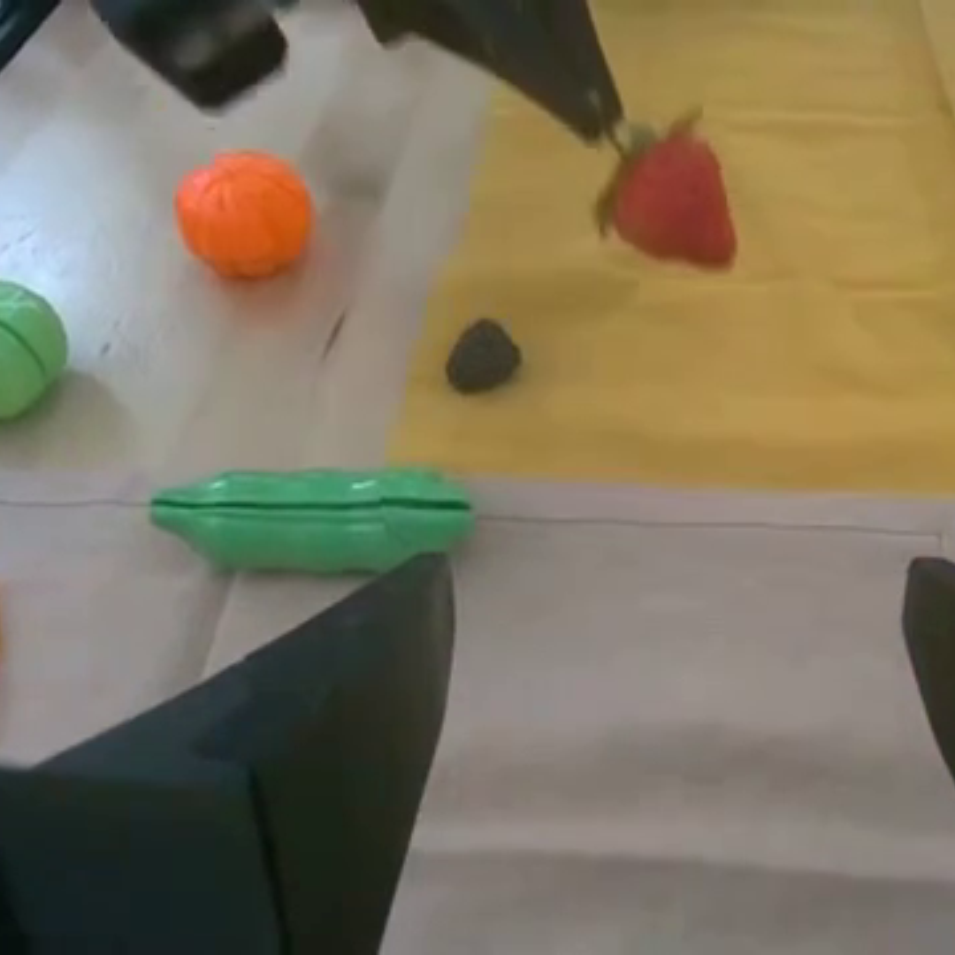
[request] Given the gripper's current pointing direction, how far ahead of the fingertips is the small dark ball? Use centimetres.
[reply] 19.9 cm.
[request] Estimate how far the small dark ball sits to the left or right of the gripper tips. Use centimetres.
[reply] Left: 4.9 cm.
[request] Please report the up or down distance, in the wrist camera image, between the gripper's pointing line and the strawberry. Use centimetres.
[reply] Up: 4.1 cm.
[request] What is the remaining forward travel for the fingers to reach the strawberry? Use centimetres.
[reply] 13.5 cm.
